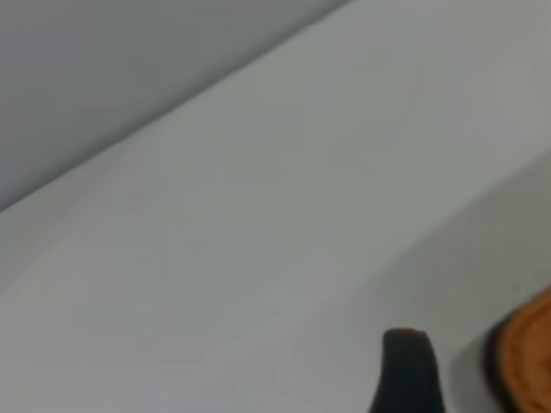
please estimate depth for the spot at pixel (x=354, y=62)
I need it in centimeters. Tell me briefly. Estimated at 69.6 centimeters.
Need depth of the spot at pixel (x=276, y=167) from the camera. I need it in centimeters. Tell me briefly. Roughly 66.5 centimeters.
Camera distance of the spot at pixel (x=162, y=9)? I need it in centimeters. Tell me briefly. Somewhere near 59.3 centimeters.
Range to the spot at pixel (x=393, y=5)? I need it in centimeters. Tell me briefly. It's 71.4 centimeters away.
